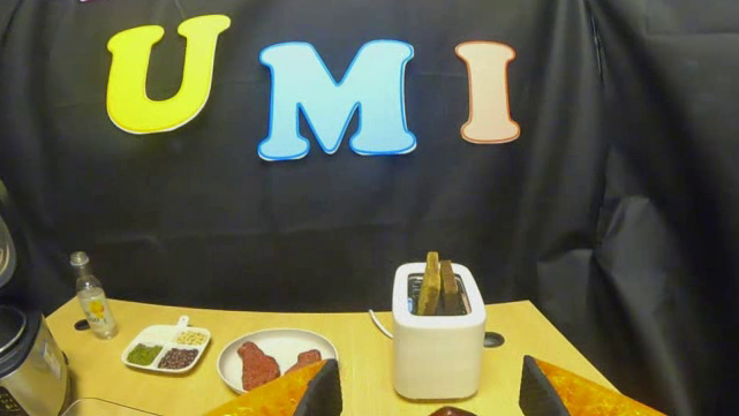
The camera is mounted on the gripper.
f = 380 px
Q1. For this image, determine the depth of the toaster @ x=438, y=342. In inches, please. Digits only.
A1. 16.8

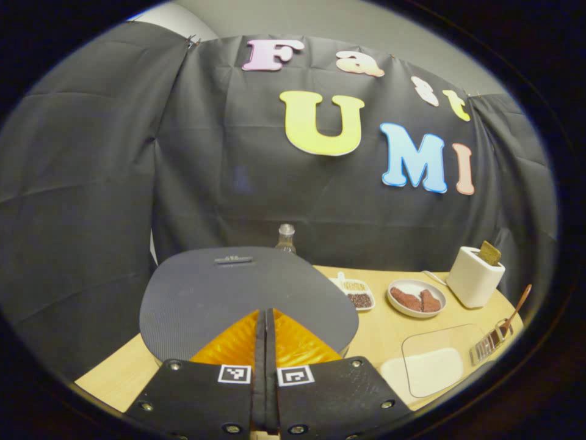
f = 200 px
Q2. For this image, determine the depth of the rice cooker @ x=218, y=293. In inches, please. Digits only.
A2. 6.8

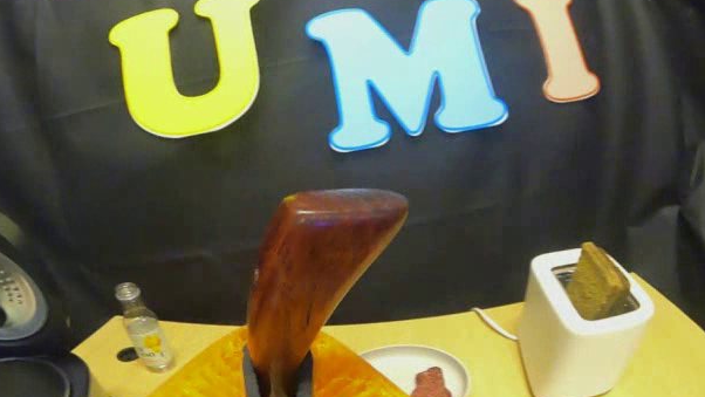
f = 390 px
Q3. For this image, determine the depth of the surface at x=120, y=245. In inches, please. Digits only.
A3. 29.8

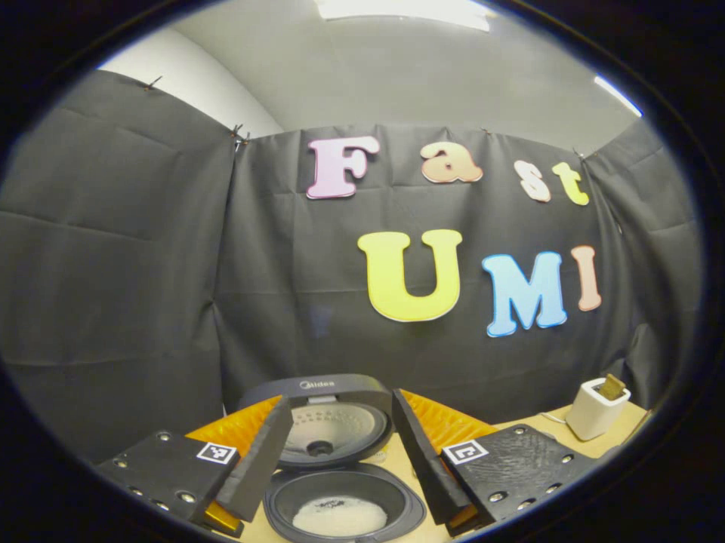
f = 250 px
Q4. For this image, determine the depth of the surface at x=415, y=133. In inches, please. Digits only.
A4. 35.8

